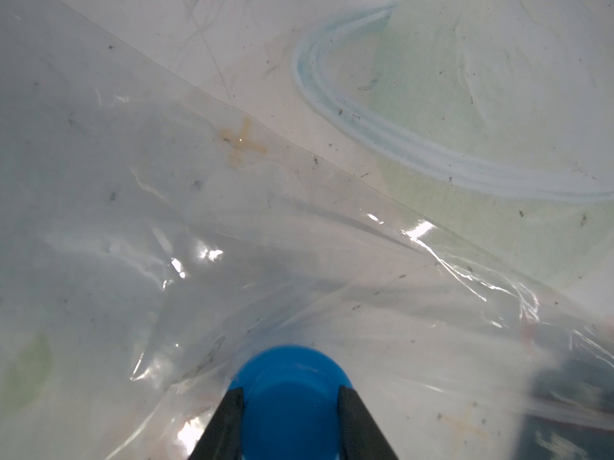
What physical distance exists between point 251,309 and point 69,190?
0.096 m

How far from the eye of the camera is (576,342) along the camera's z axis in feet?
0.541

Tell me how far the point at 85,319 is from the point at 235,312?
65mm

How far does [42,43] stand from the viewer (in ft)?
0.370

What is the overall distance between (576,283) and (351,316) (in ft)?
0.486

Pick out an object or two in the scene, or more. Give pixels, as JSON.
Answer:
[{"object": "round blue valve cap", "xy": [290, 368]}]

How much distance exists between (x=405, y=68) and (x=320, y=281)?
4.86 inches

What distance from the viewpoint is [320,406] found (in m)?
0.080

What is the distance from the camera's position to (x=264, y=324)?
12.3 cm

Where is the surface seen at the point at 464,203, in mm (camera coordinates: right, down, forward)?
(90, -14, 156)

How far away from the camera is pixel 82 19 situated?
118 millimetres

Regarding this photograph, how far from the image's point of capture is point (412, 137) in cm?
15.2

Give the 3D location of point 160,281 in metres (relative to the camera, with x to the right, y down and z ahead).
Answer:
(-0.068, 0.022, 0.114)

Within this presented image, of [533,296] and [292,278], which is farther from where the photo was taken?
[533,296]

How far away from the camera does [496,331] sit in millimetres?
153

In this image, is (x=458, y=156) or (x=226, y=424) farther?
(x=458, y=156)

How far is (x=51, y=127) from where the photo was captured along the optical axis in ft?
0.360

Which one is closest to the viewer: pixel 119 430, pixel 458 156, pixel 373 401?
pixel 119 430
